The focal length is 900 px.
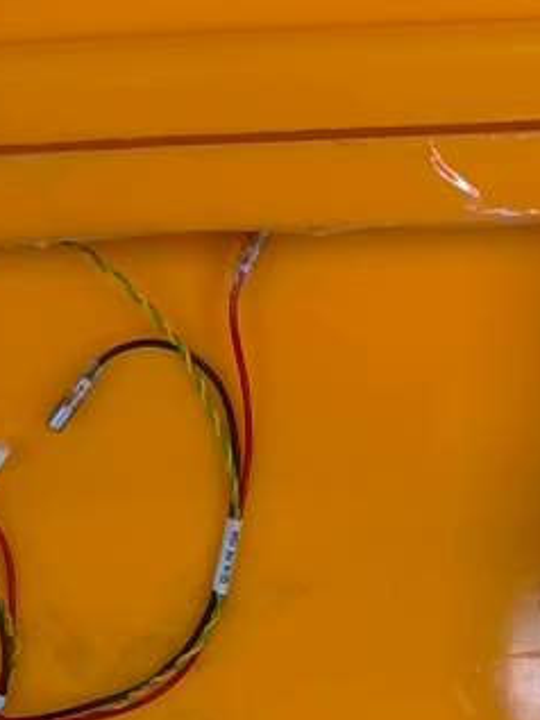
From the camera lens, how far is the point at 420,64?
15.6 cm

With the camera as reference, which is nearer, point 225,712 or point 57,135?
point 57,135

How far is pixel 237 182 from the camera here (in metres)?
0.159

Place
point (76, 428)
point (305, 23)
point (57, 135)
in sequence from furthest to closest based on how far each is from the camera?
1. point (76, 428)
2. point (305, 23)
3. point (57, 135)

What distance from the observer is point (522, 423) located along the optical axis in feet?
0.817

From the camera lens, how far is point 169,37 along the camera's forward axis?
209 mm

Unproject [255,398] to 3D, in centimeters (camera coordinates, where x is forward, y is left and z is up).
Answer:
(23.9, 0.4, -1.0)

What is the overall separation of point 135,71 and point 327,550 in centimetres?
15.0

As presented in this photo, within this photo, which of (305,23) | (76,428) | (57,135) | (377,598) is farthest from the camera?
(377,598)

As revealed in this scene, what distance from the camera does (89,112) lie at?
0.153 m

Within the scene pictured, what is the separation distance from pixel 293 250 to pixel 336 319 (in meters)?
0.021

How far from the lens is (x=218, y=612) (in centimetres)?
25.4

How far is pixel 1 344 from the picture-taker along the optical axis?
226mm

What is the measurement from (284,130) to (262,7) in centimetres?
6.9

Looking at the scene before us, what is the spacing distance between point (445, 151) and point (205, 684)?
0.575 feet

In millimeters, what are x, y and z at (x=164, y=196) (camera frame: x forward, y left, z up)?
(158, 19, 29)

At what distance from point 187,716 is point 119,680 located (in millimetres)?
24

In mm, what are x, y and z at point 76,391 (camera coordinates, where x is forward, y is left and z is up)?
(228, 50, -8)

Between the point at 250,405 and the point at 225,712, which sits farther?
the point at 225,712

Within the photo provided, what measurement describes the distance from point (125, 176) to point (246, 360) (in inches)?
3.43

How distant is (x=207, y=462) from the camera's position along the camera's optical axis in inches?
9.55

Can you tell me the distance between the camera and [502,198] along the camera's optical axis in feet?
0.540

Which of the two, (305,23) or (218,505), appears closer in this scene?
(305,23)
